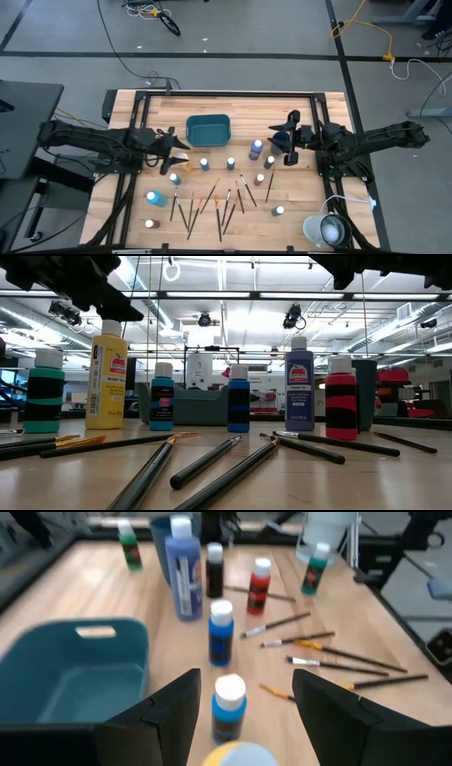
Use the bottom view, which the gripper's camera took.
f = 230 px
Input: Hey, is the blue bottle @ (229,704) within 5 centimetres of your fingertips right now? (yes/no)
Output: no
